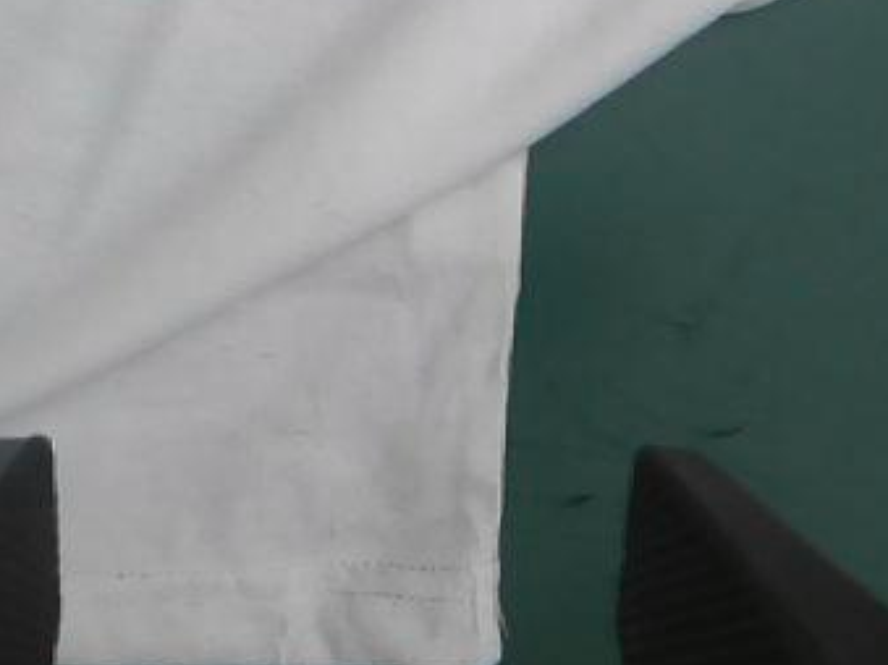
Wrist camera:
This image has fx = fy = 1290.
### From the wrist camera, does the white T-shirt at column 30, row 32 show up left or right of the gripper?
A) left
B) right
A)

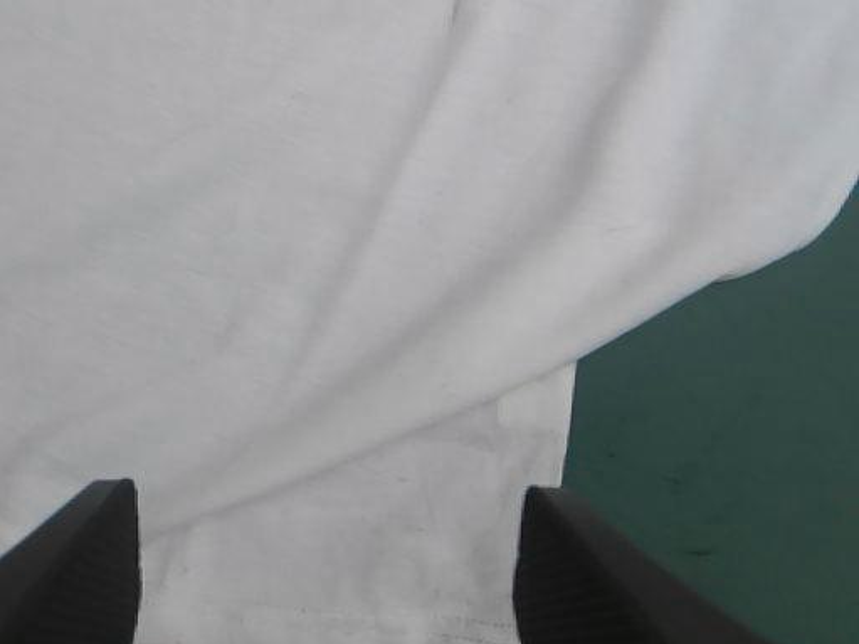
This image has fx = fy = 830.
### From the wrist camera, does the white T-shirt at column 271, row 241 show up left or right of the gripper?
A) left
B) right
A)

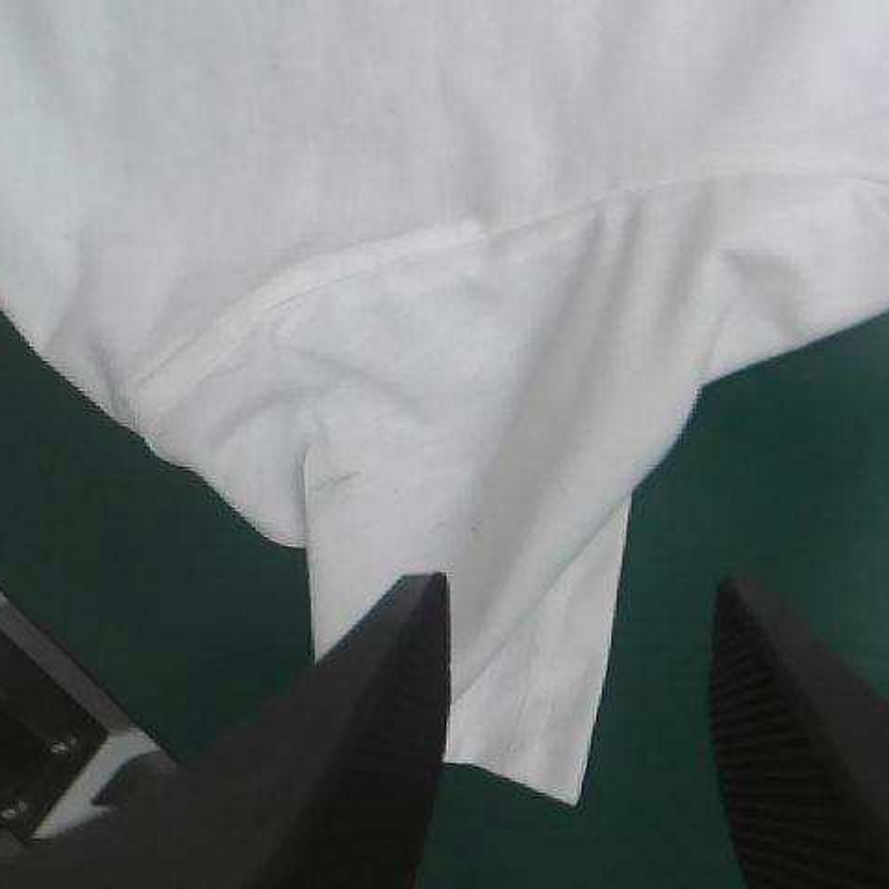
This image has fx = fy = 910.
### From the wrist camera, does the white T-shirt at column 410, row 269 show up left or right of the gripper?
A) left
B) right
A)

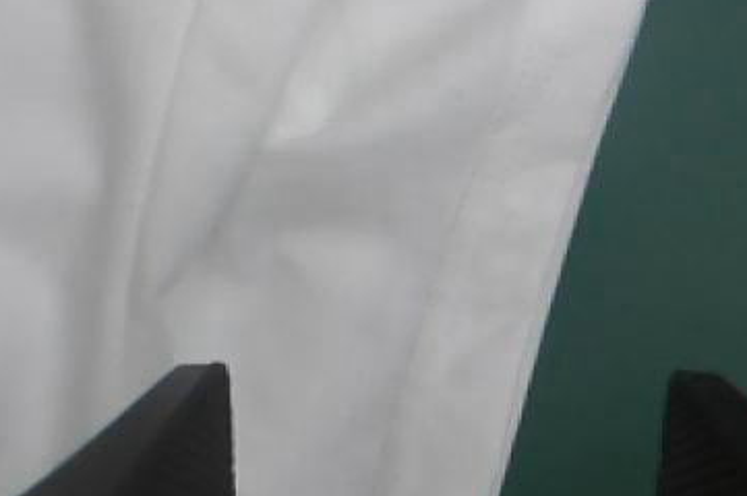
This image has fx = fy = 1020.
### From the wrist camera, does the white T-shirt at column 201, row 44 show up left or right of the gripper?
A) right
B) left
B)

